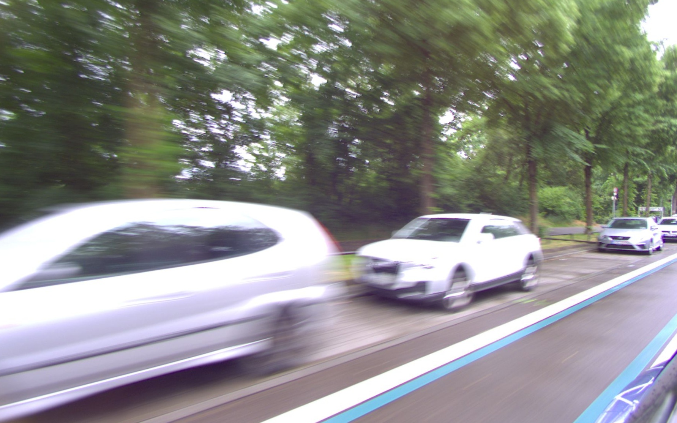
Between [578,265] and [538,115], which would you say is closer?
[578,265]

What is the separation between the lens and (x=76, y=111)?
9642 millimetres

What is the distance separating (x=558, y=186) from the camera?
33.8 metres

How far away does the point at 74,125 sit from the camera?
12.4m

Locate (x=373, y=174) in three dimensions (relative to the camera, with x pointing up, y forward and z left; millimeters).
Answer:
(2394, 25118, -2280)

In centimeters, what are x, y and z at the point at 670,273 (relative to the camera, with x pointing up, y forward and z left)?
(-152, 987, -841)

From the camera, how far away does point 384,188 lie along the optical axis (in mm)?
24699

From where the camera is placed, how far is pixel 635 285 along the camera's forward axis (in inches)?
324

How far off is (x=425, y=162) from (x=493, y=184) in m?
18.0

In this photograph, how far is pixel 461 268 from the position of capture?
6.32m

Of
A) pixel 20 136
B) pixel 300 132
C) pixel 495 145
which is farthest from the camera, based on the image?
pixel 495 145

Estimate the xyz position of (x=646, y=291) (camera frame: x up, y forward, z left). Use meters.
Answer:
(-1.50, 7.53, -5.95)

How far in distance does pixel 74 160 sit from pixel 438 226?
39.6ft

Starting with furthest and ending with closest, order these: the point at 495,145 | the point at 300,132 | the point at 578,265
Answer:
the point at 495,145 > the point at 300,132 > the point at 578,265

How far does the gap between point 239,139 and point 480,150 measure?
17.2 metres

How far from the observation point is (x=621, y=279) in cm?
890

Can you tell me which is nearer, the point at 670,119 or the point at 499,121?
the point at 499,121

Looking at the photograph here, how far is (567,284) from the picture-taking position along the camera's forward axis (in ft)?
27.1

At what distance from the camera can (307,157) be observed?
753 inches

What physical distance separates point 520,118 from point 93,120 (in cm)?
1531

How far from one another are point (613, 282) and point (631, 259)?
558 cm

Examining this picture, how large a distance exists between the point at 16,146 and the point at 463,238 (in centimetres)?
1468

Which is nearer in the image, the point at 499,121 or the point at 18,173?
the point at 18,173
